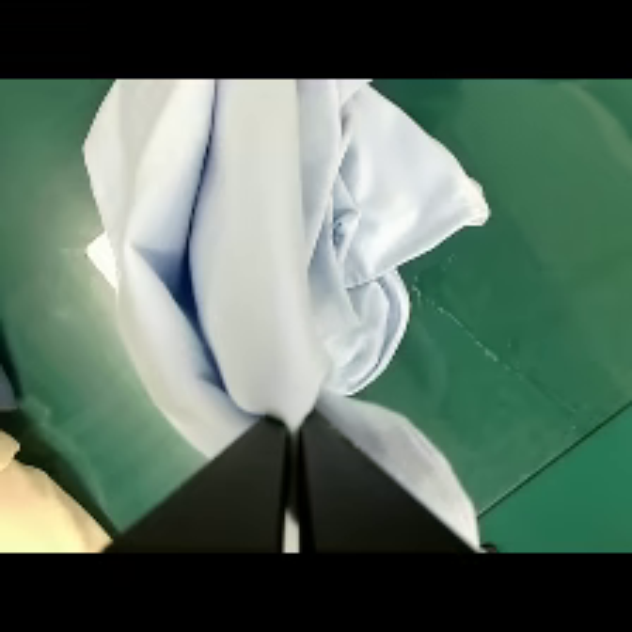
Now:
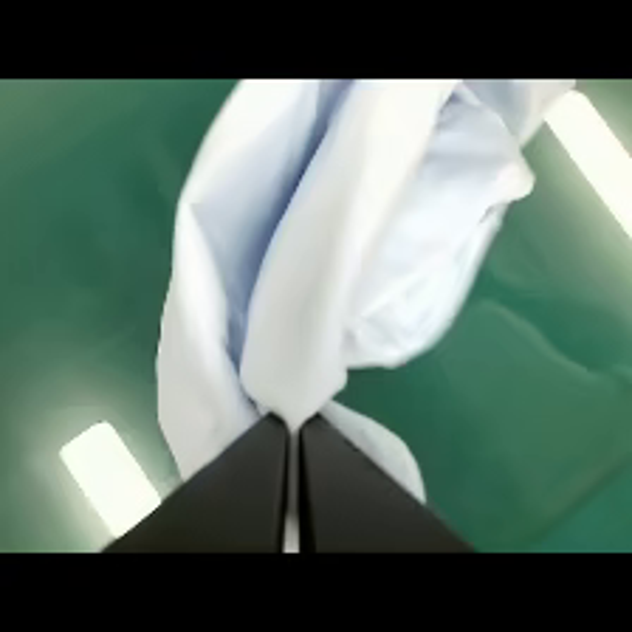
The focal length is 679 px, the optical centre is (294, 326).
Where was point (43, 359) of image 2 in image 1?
[52, 182]
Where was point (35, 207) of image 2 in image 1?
out of view
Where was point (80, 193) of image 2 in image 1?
out of view
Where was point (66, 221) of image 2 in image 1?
out of view
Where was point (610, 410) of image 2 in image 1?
out of view
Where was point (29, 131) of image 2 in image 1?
out of view
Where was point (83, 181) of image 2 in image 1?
out of view
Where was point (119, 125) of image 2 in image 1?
out of view
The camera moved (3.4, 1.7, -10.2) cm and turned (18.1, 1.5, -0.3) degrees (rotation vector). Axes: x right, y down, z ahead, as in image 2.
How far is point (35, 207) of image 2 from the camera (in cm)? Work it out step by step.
Same point in image 1: out of view, so can't triangulate
Depth ≈ 48.6 cm
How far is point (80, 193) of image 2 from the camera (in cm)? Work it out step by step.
Same point in image 1: out of view, so can't triangulate
Depth ≈ 49.1 cm
